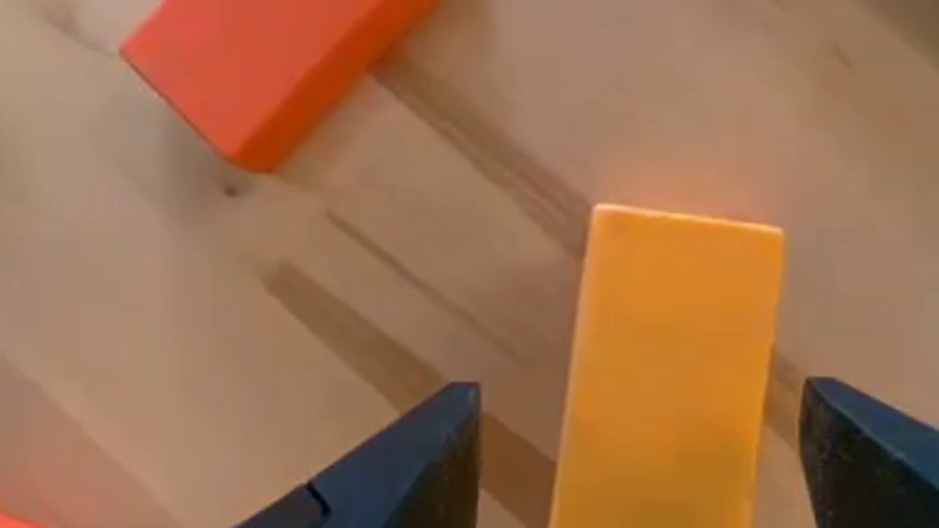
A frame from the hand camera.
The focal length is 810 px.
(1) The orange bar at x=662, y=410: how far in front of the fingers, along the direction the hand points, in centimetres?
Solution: ~1.1 centimetres
